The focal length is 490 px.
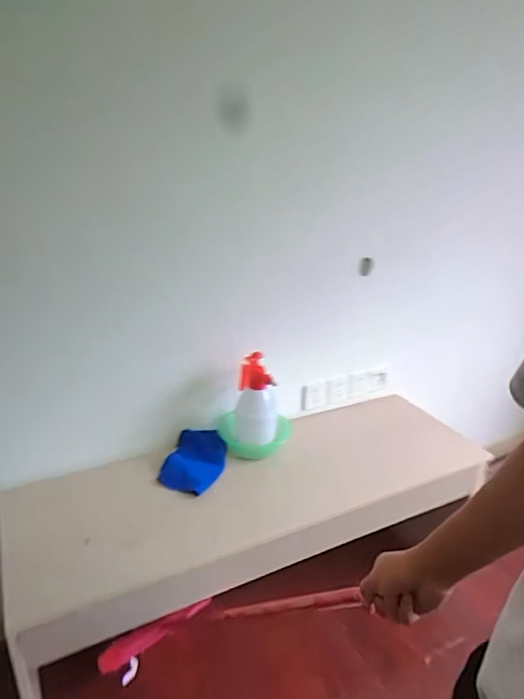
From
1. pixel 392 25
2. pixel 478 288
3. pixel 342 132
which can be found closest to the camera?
pixel 392 25

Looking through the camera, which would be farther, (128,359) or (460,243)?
(460,243)

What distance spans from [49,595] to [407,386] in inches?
48.50

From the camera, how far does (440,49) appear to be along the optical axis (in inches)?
46.38

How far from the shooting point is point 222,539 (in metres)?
1.03

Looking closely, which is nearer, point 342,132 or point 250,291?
point 342,132

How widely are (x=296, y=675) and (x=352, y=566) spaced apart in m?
0.35

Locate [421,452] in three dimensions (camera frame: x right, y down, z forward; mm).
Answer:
(447, 290, 1378)

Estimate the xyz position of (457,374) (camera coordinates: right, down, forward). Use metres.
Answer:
(0.693, 0.087, 1.739)

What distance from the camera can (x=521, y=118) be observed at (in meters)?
1.61

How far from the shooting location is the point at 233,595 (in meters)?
1.09

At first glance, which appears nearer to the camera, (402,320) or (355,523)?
(355,523)

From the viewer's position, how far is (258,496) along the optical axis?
1.18 meters

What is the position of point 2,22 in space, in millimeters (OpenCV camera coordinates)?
(-184, -232, 348)

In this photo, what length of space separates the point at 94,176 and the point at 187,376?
70.0 cm

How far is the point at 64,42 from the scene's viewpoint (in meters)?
0.36

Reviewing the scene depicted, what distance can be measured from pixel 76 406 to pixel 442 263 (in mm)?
1205

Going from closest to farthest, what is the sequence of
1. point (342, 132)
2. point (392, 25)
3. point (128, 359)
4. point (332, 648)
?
point (392, 25) → point (342, 132) → point (128, 359) → point (332, 648)

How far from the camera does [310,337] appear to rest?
1.45 m

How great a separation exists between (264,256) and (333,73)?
424 mm

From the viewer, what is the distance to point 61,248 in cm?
82.3

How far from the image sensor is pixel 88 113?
519 millimetres

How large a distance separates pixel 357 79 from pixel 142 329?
0.68 m
